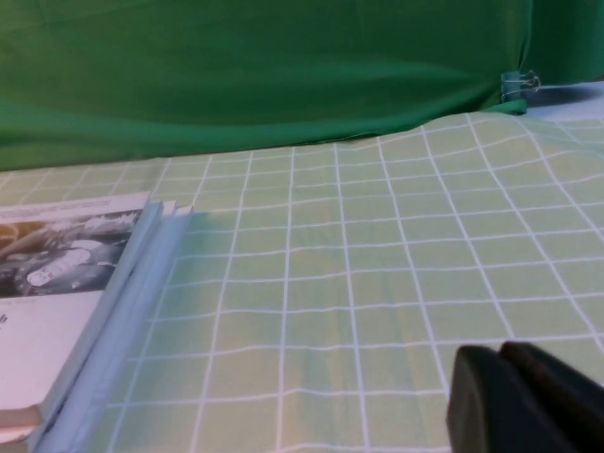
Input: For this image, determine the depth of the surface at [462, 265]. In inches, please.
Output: about 15.9 in
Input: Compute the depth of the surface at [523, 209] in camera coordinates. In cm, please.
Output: about 44.9 cm
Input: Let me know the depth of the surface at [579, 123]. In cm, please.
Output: about 59.0 cm
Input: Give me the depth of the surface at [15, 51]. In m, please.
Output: about 0.604 m
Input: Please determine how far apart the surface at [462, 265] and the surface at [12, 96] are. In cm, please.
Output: about 52.0 cm
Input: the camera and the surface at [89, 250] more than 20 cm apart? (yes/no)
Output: yes
